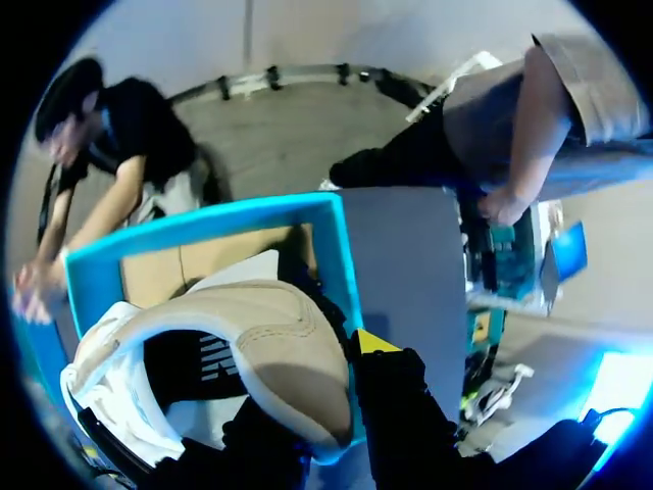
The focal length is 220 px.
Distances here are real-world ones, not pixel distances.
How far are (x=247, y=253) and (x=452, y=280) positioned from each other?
39.8cm

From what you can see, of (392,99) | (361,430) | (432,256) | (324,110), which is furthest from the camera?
(392,99)

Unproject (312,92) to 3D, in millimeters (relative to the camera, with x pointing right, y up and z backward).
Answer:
(-187, 1052, -1133)

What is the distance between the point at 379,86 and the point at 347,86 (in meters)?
0.264

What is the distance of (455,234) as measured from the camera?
42.0 centimetres

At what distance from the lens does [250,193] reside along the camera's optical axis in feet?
3.371

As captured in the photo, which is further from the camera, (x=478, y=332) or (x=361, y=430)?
(x=478, y=332)

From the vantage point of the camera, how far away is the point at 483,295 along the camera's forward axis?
1.115 meters

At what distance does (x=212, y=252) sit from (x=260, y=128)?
1.086 metres

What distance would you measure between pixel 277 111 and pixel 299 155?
1.164 ft

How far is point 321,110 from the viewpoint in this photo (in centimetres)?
114.8

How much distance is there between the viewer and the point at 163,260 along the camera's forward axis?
0.820 ft

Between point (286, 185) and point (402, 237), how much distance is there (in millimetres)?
869

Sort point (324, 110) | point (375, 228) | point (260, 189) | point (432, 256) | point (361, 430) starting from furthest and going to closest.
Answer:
point (324, 110) > point (260, 189) > point (432, 256) > point (375, 228) > point (361, 430)

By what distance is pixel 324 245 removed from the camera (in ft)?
0.828

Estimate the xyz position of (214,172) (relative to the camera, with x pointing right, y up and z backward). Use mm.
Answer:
(-690, 433, -972)

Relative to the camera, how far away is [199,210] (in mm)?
157

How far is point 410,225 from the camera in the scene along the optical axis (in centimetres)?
38.6

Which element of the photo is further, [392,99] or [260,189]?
[392,99]

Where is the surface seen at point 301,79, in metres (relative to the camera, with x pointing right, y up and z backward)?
(-0.270, 1.178, -1.106)

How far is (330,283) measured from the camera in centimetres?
26.0

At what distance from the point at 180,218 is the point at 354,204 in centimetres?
26.9

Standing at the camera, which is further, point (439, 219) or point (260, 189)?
point (260, 189)
